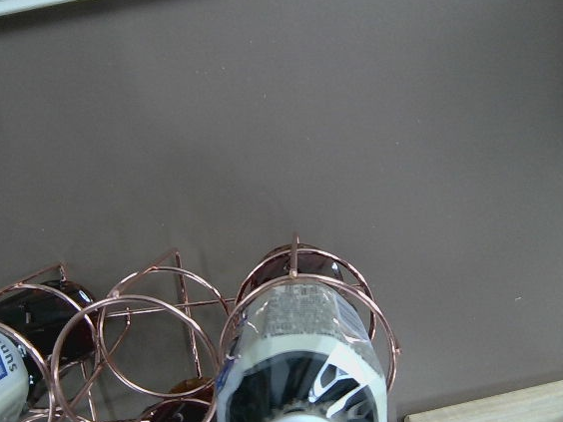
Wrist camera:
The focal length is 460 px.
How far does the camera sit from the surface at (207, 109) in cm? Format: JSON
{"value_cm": 33.1}
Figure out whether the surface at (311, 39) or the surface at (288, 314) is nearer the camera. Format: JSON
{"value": "surface at (288, 314)"}
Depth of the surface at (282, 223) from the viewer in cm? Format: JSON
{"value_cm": 35.7}
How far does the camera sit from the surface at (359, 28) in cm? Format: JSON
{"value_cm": 33.6}
